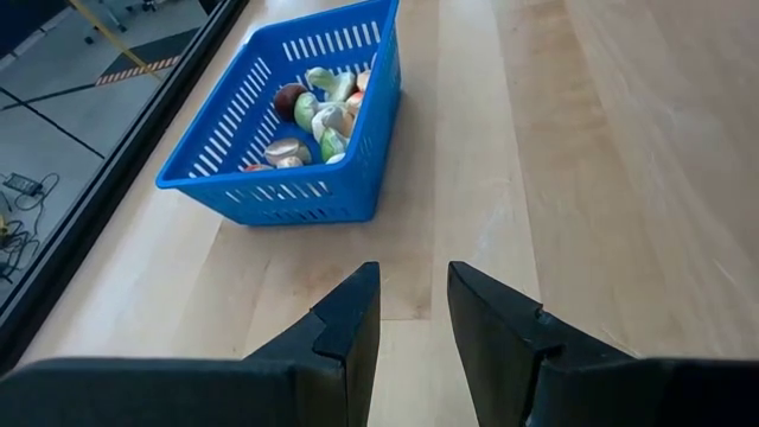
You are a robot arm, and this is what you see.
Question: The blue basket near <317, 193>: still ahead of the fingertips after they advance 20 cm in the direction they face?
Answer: No

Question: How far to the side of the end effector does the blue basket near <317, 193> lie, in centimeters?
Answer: 4.2 cm to the left, more or less.

